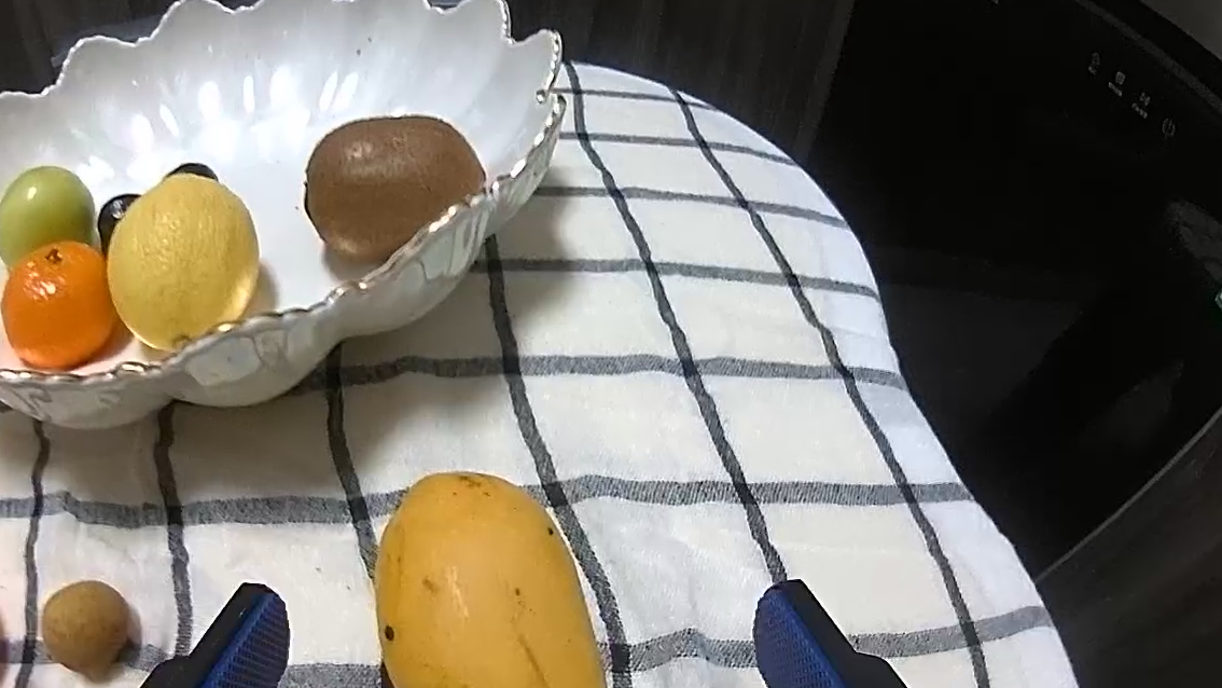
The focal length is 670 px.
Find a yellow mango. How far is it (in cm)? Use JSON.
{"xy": [483, 614], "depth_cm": 13.8}
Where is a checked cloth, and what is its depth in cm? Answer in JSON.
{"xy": [668, 351], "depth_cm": 23.3}
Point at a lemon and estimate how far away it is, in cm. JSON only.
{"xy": [183, 253], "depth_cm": 18.3}
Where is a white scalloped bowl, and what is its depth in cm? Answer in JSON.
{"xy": [237, 93], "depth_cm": 31.0}
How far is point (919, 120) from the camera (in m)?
0.534
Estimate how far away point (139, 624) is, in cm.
16.0
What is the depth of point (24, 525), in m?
0.174
